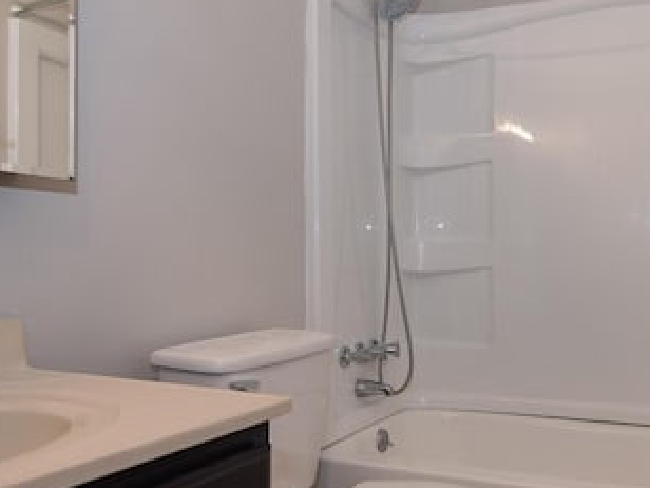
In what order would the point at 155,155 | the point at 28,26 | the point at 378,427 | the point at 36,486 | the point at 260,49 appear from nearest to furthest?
the point at 36,486, the point at 28,26, the point at 155,155, the point at 260,49, the point at 378,427

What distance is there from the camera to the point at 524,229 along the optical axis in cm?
247

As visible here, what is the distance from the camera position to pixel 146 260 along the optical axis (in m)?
1.50

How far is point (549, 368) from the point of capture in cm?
241

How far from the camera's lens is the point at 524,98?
2487mm

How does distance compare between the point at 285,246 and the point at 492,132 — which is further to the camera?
the point at 492,132

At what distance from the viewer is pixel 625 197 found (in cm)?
230

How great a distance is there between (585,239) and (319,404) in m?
1.24

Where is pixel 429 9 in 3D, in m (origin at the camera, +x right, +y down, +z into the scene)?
(0.44, -0.97, 2.74)

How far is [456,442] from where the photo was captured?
2462mm

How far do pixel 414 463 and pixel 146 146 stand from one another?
1.13m

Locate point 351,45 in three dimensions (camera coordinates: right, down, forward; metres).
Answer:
(0.10, -0.69, 2.34)

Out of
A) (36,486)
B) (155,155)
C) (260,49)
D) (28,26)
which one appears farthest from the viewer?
(260,49)

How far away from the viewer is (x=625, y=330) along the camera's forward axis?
2288 mm

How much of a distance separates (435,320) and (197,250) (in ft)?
4.16

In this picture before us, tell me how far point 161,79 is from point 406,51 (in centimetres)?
138

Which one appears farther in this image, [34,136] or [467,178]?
[467,178]

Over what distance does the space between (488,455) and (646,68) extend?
1482mm

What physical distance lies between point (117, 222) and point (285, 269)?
638mm

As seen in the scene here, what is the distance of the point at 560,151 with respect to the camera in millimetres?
2417

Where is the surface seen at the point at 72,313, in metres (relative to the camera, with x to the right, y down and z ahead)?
(-0.47, 0.13, 1.34)

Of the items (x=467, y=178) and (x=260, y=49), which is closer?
(x=260, y=49)

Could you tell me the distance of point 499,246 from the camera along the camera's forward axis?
8.27 ft
